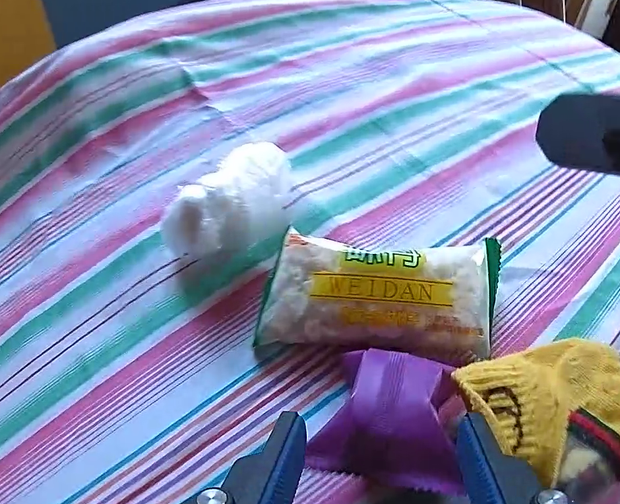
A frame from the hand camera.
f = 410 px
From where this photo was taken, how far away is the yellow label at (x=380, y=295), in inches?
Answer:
6.4 inches, roughly.
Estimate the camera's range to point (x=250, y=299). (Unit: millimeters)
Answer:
192 millimeters from the camera.
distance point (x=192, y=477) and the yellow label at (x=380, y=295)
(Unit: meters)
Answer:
approx 0.108 meters
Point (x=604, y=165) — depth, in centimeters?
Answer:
Point (x=604, y=165) sits about 6.8 centimeters away.
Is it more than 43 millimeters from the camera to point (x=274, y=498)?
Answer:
yes
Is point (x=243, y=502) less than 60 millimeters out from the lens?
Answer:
no
